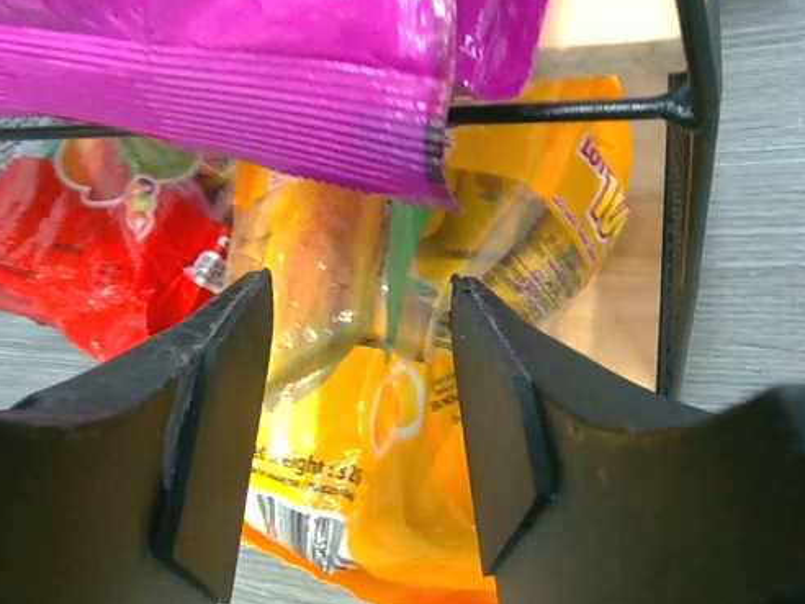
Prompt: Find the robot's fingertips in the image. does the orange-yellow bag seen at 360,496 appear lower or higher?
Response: lower

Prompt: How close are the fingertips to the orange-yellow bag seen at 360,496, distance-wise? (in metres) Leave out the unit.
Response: 0.062

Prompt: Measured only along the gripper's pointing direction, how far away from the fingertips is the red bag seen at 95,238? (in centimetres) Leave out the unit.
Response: 7.8

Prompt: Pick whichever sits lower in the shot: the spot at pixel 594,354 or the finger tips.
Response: the spot at pixel 594,354

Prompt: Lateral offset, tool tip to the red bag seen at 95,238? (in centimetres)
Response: 10.9 to the left

